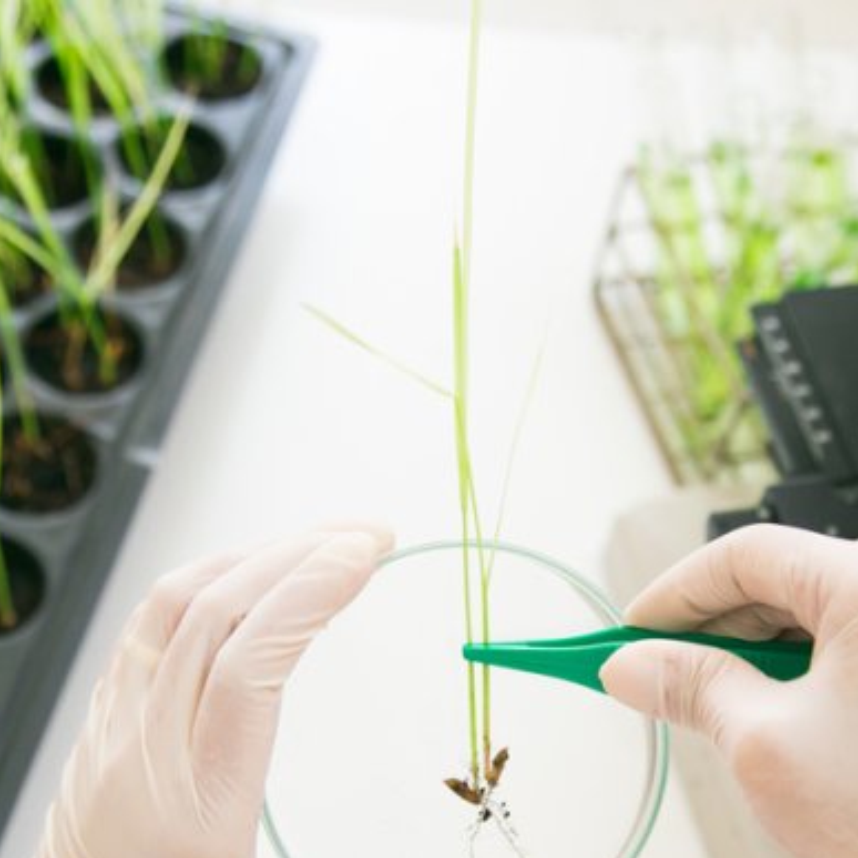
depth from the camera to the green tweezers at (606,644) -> 46.3 cm.
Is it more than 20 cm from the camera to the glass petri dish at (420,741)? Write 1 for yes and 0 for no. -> 1
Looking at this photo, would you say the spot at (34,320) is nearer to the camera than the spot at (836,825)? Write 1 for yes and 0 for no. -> 0
